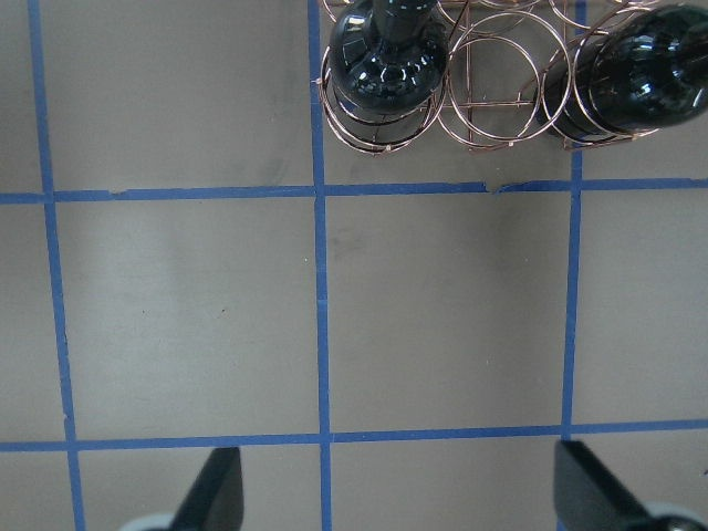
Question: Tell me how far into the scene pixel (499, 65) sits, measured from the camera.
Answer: The camera is 456 mm from pixel (499, 65).

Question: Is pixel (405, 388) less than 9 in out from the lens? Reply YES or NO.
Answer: NO.

